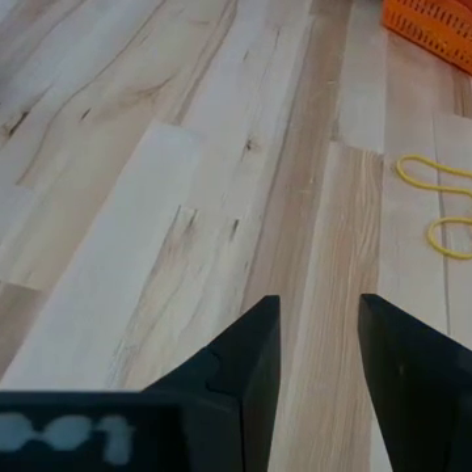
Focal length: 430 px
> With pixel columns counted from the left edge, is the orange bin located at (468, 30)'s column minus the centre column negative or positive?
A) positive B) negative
A) positive
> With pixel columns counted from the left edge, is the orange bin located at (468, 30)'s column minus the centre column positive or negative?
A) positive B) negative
A) positive
